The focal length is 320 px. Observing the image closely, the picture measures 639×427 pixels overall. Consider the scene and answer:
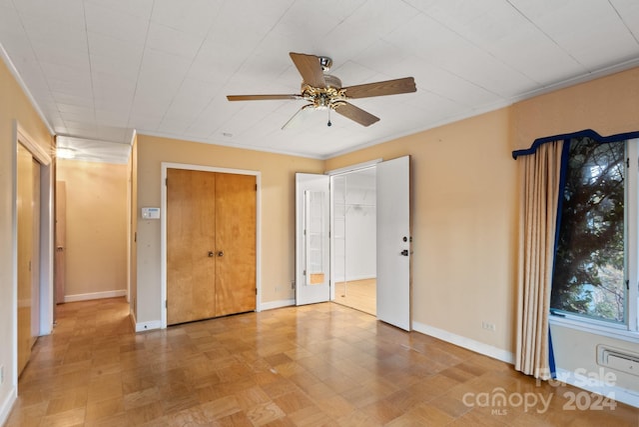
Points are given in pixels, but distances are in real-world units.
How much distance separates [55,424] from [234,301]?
263cm

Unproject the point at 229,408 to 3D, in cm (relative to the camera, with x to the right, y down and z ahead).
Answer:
(-68, 146, 240)

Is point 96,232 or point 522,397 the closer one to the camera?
point 522,397

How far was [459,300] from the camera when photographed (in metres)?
3.57

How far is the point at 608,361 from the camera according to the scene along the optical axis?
2539 mm

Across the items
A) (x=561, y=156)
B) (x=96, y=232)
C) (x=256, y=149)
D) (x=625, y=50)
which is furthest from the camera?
(x=96, y=232)

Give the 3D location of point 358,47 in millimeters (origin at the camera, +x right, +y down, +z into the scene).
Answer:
(269, -1131, 2178)

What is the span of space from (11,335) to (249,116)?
282cm

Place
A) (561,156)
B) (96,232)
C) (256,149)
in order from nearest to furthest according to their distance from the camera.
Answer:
(561,156), (256,149), (96,232)

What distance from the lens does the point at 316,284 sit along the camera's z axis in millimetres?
5473

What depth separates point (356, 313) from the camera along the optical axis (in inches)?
193

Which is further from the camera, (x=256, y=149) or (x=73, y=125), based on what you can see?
(x=256, y=149)

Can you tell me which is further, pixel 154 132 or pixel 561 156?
pixel 154 132

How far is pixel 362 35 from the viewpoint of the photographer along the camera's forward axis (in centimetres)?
204

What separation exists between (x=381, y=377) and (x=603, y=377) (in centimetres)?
175

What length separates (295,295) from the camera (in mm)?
5348

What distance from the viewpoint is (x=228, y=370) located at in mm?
3004

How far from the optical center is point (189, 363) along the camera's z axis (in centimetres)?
315

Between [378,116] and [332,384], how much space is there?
9.00 ft

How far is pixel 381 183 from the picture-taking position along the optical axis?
4.46m

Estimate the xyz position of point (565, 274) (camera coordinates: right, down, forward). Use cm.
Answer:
(219, 54, 284)

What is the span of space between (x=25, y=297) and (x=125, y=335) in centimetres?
117

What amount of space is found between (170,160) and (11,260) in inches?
85.2
